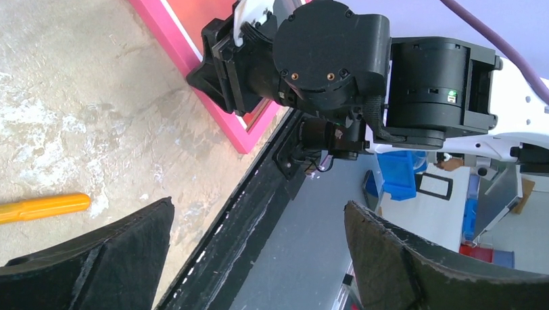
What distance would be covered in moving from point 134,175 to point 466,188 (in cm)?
291.1

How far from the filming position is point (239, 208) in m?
0.456

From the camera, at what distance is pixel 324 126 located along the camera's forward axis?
526mm

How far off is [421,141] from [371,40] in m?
0.099

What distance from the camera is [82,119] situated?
274mm

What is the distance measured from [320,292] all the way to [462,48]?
640 millimetres

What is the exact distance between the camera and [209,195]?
16.01 inches

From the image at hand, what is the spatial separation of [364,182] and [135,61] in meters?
0.734

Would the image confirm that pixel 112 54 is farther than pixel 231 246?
No

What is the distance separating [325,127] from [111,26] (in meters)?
0.357

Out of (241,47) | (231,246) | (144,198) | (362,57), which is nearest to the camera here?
(362,57)

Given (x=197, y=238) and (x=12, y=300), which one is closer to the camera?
(x=12, y=300)

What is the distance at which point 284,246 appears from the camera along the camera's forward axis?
1.849 feet

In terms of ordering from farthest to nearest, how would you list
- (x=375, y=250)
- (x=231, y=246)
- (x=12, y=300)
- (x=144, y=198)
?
(x=231, y=246)
(x=144, y=198)
(x=375, y=250)
(x=12, y=300)

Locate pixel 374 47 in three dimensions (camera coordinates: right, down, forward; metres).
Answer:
(0.056, -0.060, 0.162)

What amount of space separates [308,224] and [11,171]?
1.675 feet

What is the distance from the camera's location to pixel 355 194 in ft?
2.724

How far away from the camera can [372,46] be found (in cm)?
16.3

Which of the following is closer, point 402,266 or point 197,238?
point 402,266

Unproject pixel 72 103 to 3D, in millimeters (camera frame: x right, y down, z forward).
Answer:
(-187, -47, 267)

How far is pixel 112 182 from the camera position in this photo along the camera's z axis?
30.0 centimetres

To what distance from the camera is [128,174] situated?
0.313 meters

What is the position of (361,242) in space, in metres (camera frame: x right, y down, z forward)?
(0.035, 0.035, 0.117)
